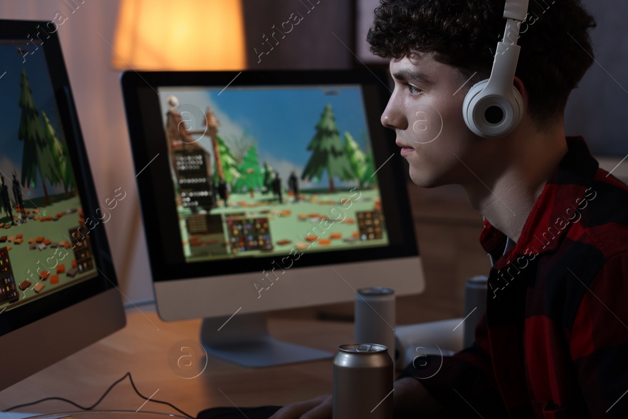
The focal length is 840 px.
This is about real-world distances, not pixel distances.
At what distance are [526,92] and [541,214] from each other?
0.58 feet

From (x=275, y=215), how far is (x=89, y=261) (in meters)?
0.39

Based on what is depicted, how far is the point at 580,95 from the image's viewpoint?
9.95 feet

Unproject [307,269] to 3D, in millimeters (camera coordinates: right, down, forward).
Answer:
(-13, 114, 1585)

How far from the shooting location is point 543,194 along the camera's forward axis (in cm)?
105

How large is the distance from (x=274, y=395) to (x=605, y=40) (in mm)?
2140

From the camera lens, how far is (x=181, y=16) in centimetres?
286

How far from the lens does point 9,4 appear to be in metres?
2.63

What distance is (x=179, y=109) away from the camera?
1.53 meters

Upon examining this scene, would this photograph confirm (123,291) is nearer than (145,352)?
No

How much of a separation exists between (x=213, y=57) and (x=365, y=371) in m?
2.13

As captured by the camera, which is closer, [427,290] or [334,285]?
[334,285]

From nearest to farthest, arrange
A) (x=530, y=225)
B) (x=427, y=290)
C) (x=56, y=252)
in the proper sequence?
(x=530, y=225) < (x=56, y=252) < (x=427, y=290)

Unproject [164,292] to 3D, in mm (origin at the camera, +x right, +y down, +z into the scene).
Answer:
(-262, 145, 1460)

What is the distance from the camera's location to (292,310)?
247 cm

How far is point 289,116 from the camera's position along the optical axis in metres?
1.63

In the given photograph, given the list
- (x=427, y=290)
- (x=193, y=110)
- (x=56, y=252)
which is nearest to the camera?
(x=56, y=252)

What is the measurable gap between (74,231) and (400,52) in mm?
564

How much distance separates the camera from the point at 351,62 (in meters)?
3.61

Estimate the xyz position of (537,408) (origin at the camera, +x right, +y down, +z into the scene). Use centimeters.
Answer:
(27, 24, 100)

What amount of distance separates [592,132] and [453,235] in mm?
685

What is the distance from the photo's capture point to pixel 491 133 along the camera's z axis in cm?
105

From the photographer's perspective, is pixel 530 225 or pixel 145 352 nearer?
pixel 530 225
